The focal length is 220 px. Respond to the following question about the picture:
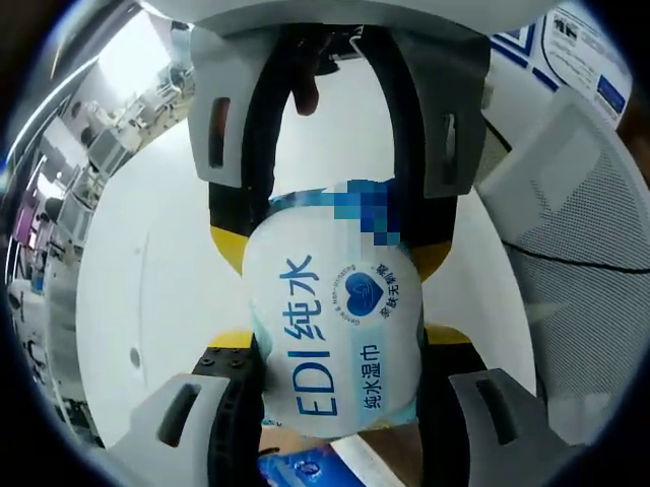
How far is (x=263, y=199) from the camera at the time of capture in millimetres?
86

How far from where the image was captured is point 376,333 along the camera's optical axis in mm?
76

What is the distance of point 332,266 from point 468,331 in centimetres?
19.6

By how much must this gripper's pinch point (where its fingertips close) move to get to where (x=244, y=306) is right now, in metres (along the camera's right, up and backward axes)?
(-0.103, -0.033, -0.105)

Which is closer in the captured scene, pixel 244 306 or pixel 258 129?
pixel 258 129

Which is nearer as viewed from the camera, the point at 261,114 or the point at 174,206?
the point at 261,114

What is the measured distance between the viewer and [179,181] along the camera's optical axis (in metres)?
0.35

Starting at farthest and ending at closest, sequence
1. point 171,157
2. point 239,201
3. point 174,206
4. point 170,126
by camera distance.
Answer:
point 170,126 → point 171,157 → point 174,206 → point 239,201

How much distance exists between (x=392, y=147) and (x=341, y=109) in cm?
14.3

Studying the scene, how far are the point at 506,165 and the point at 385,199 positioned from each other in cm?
23.9

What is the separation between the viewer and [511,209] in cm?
20.5

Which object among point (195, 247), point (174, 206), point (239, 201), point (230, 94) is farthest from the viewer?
point (174, 206)

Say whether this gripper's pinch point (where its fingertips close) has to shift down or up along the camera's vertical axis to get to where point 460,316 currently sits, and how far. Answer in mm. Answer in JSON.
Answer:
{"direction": "down", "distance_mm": 34}

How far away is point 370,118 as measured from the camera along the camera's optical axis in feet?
1.09

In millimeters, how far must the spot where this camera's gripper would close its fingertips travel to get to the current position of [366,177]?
206

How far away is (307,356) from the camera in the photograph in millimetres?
75

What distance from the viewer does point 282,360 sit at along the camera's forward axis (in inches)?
2.99

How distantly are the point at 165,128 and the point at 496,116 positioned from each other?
4023 millimetres

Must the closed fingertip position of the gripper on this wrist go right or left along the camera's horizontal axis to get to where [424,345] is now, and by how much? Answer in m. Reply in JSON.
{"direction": "right", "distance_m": 0.043}

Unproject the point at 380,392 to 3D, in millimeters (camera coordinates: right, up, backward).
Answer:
(19, -63, -69)

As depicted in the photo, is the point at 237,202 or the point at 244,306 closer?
the point at 237,202

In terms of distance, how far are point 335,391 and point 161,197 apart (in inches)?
19.10

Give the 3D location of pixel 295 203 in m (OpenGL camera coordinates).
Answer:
(-0.017, 0.014, -0.092)

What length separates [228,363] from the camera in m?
0.07

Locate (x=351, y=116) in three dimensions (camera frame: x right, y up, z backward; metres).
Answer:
(0.032, 0.214, -0.342)

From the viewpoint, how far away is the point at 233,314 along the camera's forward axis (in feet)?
0.74
